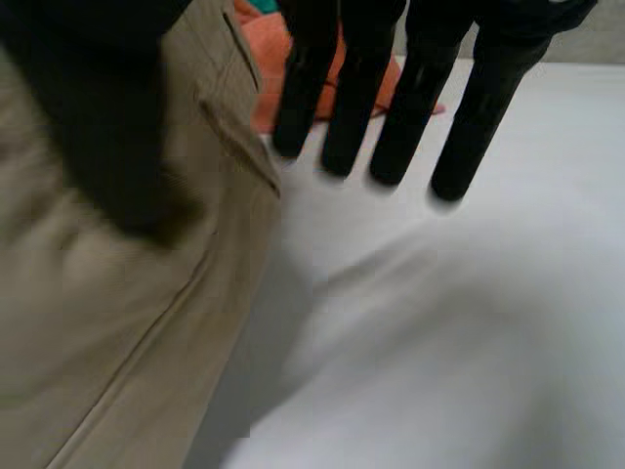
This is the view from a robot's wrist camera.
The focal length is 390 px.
Of the point at (604, 64) and the point at (460, 211), which sits deeper in the scene? Answer in a sentence.

That's the point at (604, 64).

In this picture, how far from the camera is the orange cloth? Answer in a sentence.

I'd estimate 439 millimeters.

